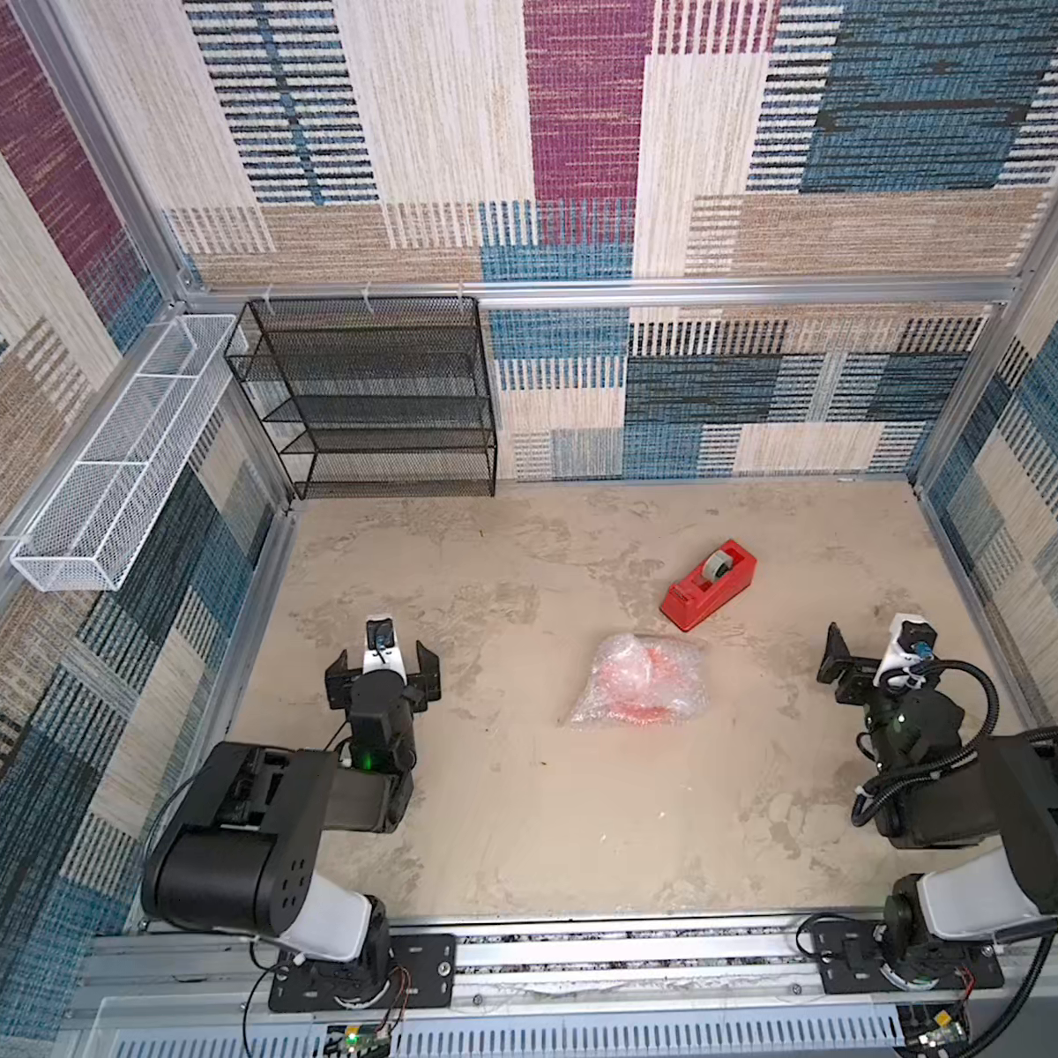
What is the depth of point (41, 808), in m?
0.709
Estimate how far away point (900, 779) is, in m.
0.718
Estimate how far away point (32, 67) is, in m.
0.709
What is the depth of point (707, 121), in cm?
80.0
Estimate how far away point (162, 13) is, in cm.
71.0
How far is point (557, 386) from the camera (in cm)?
111.5
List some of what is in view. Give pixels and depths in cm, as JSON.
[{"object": "white wire mesh basket", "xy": [95, 525], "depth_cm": 72.1}, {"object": "black wire mesh shelf", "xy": [367, 398], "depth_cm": 111.8}]
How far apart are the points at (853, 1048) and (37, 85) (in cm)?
134.7
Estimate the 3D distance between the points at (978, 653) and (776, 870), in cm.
47.9
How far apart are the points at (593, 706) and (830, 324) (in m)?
0.683
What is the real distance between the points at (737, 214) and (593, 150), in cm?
20.9
